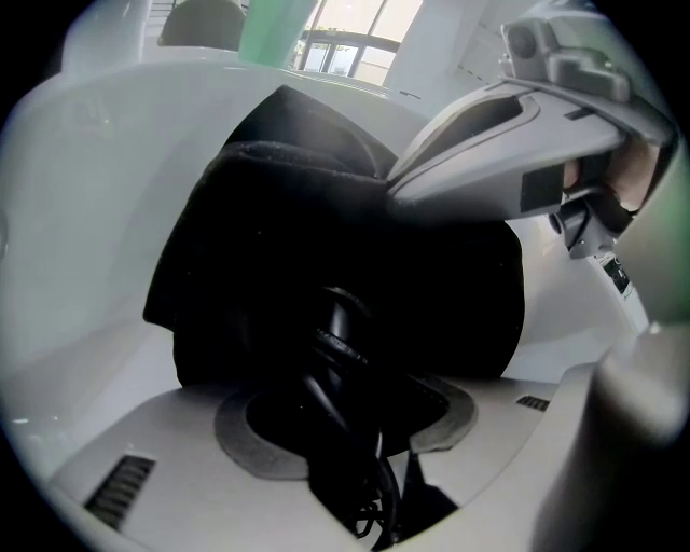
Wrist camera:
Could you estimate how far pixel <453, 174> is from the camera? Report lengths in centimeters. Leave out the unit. 4.2
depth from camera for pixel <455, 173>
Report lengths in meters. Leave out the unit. 0.042
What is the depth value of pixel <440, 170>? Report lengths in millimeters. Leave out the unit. 47
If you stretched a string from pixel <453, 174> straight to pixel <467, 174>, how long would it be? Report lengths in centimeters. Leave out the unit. 0.5
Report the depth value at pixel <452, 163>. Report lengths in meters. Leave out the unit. 0.043
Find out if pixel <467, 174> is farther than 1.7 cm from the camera Yes.
